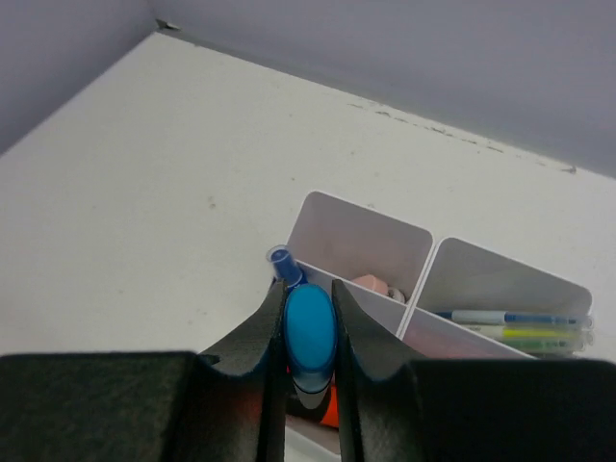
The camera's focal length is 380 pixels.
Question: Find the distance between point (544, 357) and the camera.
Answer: 22.4 centimeters

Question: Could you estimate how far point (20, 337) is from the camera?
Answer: 34.8 centimeters

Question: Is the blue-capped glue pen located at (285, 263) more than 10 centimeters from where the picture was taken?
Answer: yep

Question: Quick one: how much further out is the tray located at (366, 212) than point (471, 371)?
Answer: 22.0 centimeters

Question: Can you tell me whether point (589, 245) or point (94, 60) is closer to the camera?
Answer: point (589, 245)

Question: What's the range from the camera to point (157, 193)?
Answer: 43.1 centimeters

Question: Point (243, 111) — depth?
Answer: 49.9 centimeters

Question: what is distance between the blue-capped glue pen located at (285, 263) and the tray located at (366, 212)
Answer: 6.4 centimeters

